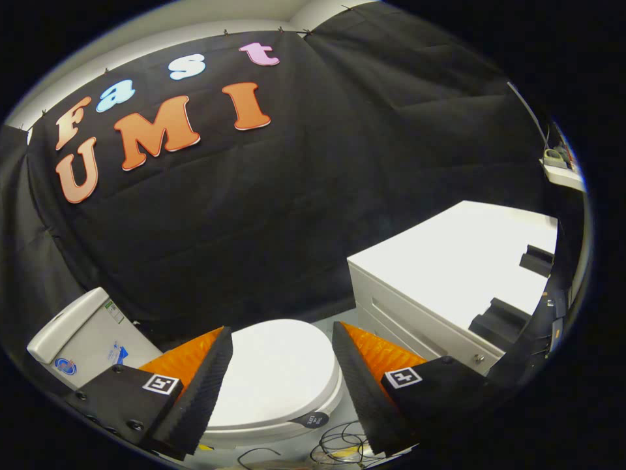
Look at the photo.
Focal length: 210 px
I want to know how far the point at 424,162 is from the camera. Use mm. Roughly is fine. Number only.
904

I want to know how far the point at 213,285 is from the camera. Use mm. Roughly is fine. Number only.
977

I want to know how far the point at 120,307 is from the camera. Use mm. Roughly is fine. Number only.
817

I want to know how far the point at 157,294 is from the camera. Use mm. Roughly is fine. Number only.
886

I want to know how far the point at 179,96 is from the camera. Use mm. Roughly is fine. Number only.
676

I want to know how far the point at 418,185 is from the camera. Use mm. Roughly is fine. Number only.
979

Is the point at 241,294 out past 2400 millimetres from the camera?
No.

